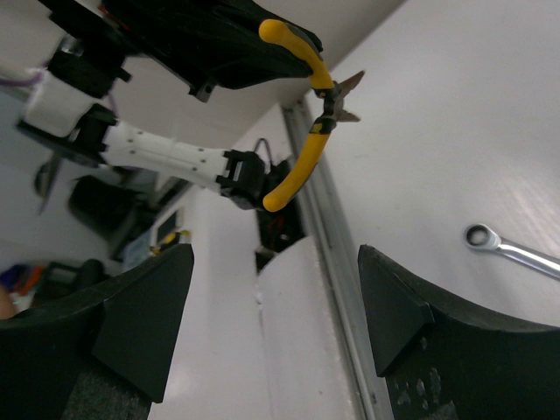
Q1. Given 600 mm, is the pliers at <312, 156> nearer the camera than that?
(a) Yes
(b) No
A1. a

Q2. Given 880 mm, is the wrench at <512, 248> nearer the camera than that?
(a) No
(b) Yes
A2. b

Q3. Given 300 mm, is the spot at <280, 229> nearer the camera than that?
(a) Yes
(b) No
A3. b

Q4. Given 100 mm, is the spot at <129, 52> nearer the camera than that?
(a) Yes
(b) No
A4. b

